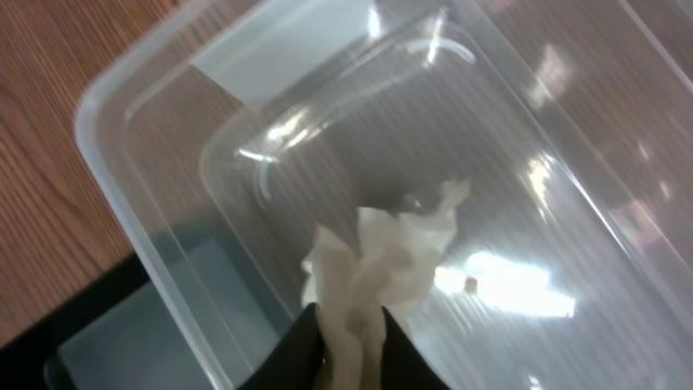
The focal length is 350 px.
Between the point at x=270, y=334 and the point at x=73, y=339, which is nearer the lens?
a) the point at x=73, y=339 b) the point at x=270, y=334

b) the point at x=270, y=334

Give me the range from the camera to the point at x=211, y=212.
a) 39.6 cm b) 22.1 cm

b) 22.1 cm

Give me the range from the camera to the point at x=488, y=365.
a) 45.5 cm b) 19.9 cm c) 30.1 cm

b) 19.9 cm

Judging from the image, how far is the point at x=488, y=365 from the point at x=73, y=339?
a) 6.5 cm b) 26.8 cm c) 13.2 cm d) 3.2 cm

b) 26.8 cm

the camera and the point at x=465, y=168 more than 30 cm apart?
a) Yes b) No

b) No

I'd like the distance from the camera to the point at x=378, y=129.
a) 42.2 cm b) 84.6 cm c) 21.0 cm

c) 21.0 cm

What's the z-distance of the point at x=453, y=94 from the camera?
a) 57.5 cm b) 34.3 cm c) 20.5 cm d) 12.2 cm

c) 20.5 cm

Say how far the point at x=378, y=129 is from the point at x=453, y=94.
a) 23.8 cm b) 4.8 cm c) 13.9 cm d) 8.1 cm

b) 4.8 cm

